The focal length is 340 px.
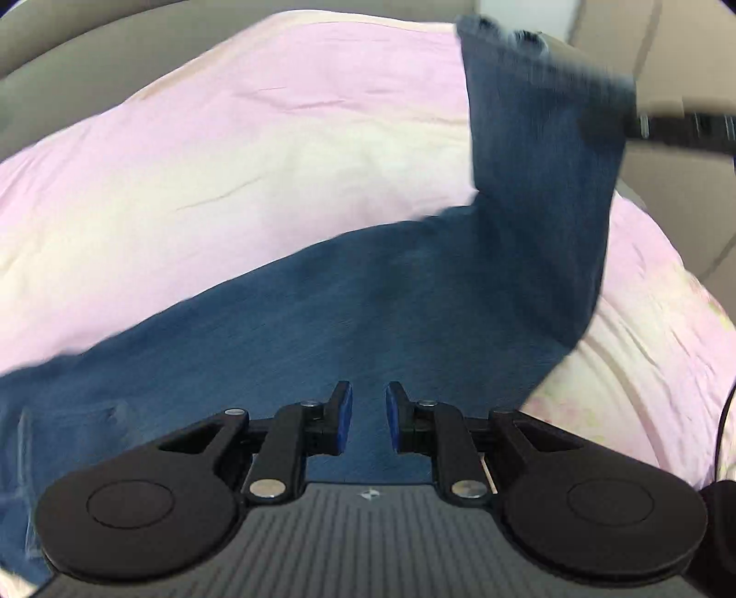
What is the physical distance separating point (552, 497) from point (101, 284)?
40.3cm

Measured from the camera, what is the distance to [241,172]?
399 mm

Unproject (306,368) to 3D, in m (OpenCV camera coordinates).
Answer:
(-0.050, 0.047, 0.260)

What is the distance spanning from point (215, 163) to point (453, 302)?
1.200 feet

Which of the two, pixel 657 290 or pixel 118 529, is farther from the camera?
pixel 657 290

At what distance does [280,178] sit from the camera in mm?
398

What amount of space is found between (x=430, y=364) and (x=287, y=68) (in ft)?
2.102

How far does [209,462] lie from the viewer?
65mm

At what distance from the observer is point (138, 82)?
0.583 meters

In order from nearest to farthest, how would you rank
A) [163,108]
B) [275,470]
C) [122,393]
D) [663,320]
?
[275,470], [122,393], [663,320], [163,108]

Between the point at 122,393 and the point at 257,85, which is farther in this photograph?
the point at 257,85

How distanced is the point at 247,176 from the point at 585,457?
442 mm

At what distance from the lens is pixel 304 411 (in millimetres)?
99

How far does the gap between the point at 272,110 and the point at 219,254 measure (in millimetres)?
351

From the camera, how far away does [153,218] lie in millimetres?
342

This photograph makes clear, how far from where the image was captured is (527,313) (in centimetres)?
29.4

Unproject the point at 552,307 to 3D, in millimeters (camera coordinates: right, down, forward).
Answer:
(168, -1, 287)

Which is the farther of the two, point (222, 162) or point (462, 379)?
point (222, 162)

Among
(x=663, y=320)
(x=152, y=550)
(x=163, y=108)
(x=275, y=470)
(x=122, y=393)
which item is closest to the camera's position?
(x=152, y=550)

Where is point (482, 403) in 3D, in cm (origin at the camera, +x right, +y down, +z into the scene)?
(8.8, 7.5, 25.4)

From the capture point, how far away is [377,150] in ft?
1.494

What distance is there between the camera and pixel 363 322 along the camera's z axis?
0.283 m

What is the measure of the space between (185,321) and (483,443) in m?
0.270
